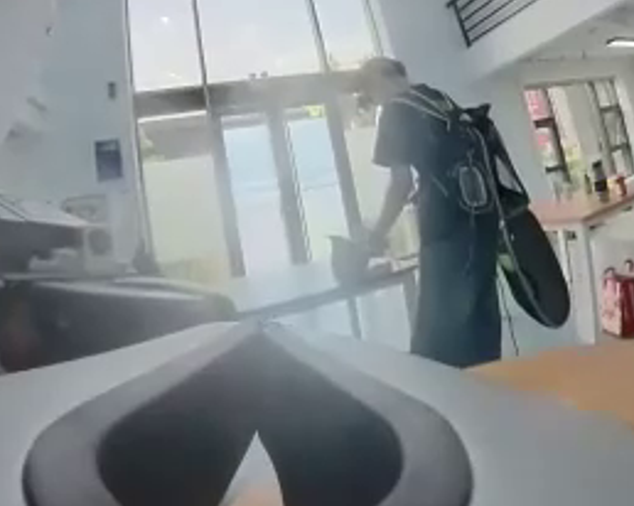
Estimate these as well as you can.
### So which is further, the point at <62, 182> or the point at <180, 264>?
The point at <180, 264>.

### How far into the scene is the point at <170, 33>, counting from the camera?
5.11 metres.

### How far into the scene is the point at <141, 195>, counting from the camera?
5.19 metres.

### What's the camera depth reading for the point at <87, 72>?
4.51 metres.

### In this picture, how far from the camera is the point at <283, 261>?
6.27 metres.

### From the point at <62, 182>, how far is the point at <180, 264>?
2.19 metres.

